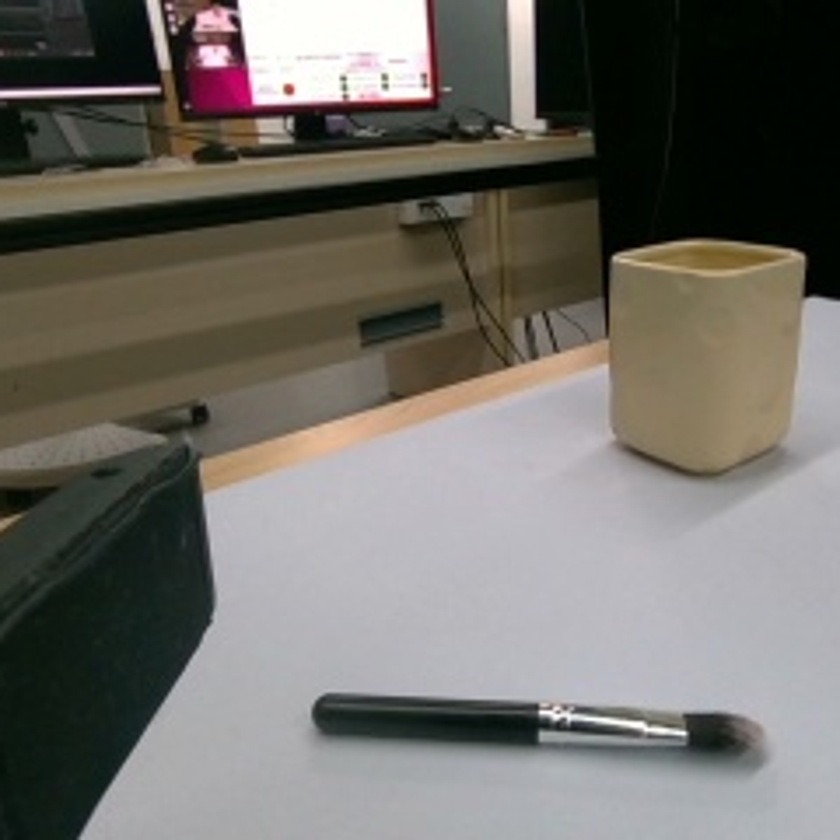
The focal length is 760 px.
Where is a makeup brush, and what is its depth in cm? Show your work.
Location: (537, 722)
Endpoints: (313, 714), (760, 733)
Size in pixels = √((760 − 313)² + (733 − 714)²) = 447 px
Real size ≈ 14.1 cm
Depth = focal length × real size / size in pixels = 760 × 14.1 / 447 = 24.0 cm
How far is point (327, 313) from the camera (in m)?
1.57
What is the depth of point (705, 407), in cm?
38.3
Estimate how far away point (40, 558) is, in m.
0.06
